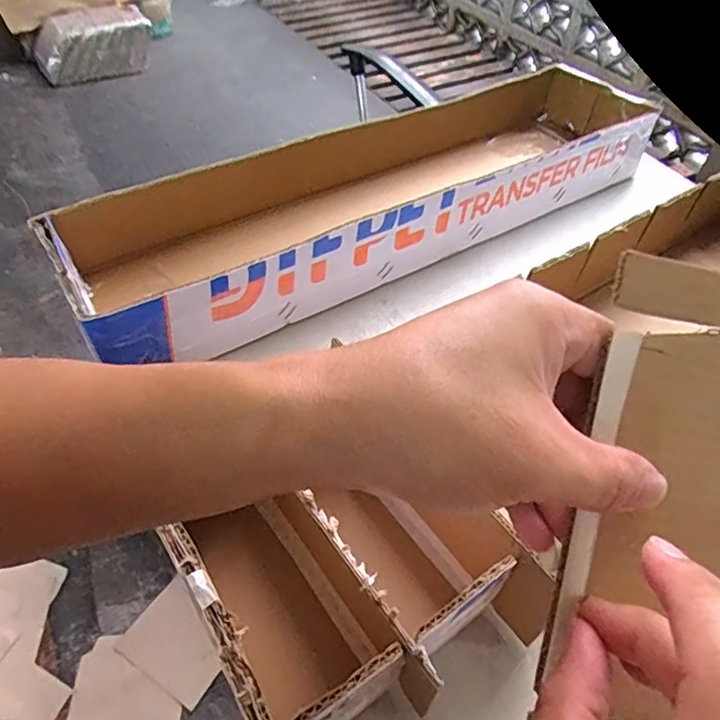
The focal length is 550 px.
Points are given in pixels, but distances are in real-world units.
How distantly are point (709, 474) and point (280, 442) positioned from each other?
153 mm

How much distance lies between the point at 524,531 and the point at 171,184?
0.43 metres

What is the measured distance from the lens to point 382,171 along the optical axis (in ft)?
2.07

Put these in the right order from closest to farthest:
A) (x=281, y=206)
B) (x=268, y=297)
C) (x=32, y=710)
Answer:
(x=268, y=297) → (x=281, y=206) → (x=32, y=710)

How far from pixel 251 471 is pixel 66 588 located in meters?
1.11

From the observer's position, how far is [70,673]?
0.97 m

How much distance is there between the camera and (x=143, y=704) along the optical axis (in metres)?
0.94

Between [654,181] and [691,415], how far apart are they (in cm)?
56.2

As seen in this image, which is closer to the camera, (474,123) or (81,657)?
(474,123)

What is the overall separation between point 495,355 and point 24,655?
1.17m

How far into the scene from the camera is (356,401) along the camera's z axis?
0.521 ft

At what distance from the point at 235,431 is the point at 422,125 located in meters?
0.54

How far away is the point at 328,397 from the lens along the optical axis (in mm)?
161

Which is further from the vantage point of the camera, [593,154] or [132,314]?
[593,154]

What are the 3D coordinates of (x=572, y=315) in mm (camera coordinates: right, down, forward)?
(71, -15, 183)

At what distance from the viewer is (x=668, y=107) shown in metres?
2.35

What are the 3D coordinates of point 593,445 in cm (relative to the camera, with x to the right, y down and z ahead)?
(7.3, 2.7, 17.0)

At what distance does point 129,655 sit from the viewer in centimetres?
99.0

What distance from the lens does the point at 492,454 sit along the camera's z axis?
0.16 meters

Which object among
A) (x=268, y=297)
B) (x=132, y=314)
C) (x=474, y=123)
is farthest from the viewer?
(x=474, y=123)

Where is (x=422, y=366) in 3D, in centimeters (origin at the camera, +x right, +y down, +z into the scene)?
(1.8, 0.2, 16.1)

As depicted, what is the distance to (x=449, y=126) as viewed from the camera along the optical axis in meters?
0.64

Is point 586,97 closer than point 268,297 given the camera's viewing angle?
No
